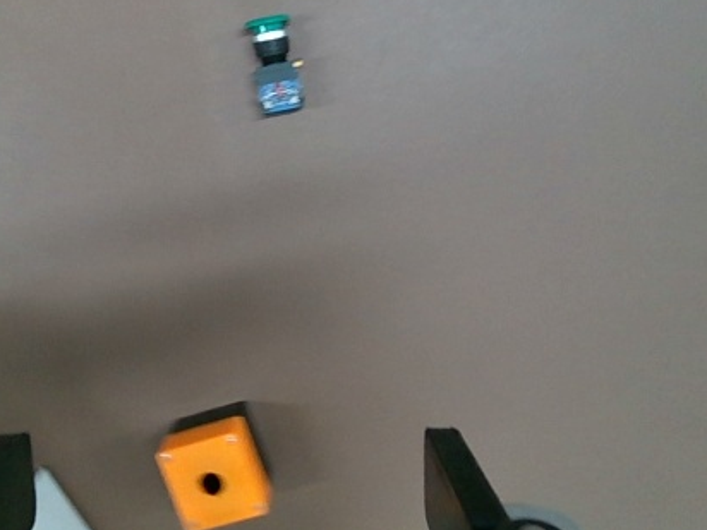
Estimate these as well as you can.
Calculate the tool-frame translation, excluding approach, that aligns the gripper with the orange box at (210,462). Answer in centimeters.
3.9 to the left / 20.7 down
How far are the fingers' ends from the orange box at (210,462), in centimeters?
43.1
